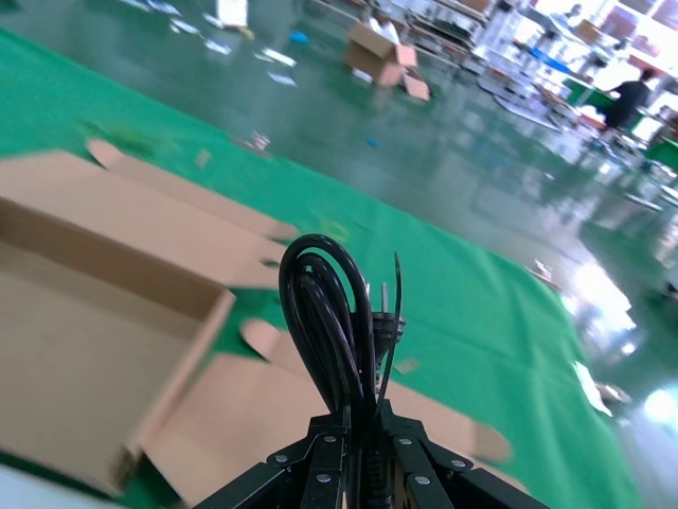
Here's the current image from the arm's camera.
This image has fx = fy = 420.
**Of the point at (x=91, y=243) and the point at (x=379, y=130), which is a longer way from the camera?**
the point at (x=379, y=130)

**Of the point at (x=599, y=32) and the point at (x=444, y=191), which is a longer way from the camera?**
the point at (x=599, y=32)

**Of the point at (x=388, y=163) and the point at (x=292, y=151), which is a longer way from the camera?**
the point at (x=388, y=163)

**What distance is the point at (x=361, y=172) from the camera at? A rough figure will do.**
2.7m

